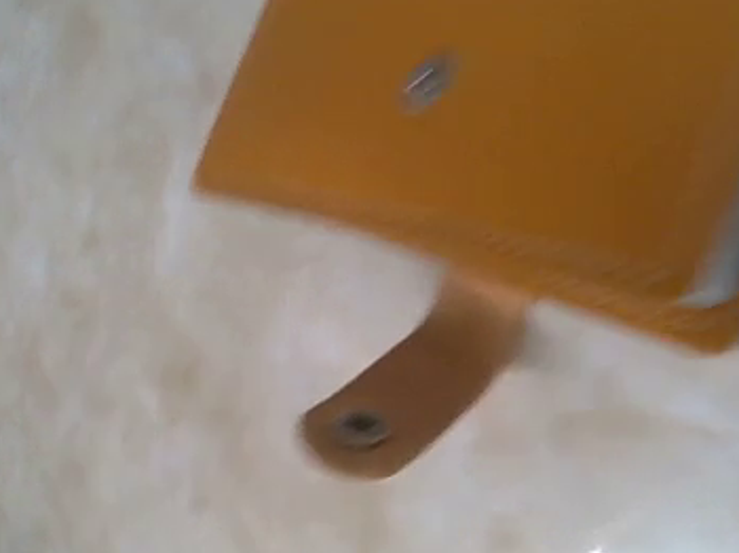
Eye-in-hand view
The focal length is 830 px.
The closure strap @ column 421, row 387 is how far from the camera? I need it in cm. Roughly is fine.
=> 16 centimetres
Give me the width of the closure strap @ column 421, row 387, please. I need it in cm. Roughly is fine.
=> 2 centimetres
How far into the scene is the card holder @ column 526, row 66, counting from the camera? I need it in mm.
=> 121 millimetres
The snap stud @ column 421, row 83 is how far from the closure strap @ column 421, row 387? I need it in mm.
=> 55 millimetres
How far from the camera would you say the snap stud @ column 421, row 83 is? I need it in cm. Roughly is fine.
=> 13 centimetres
